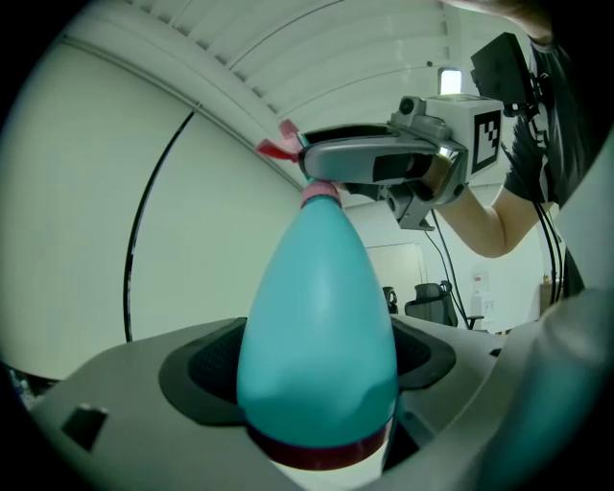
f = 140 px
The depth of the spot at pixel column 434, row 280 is 1.886 m.
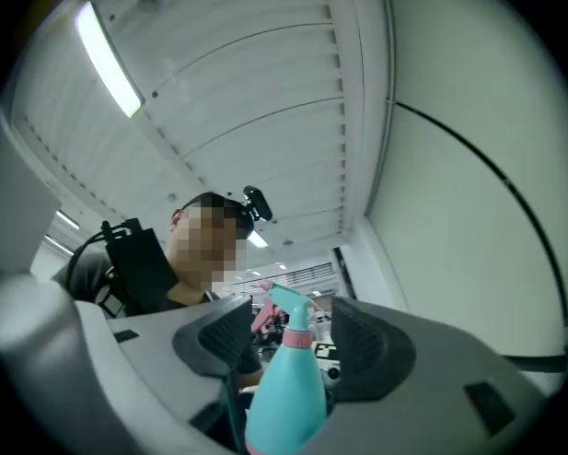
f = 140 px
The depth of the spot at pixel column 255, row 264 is 3.737 m.
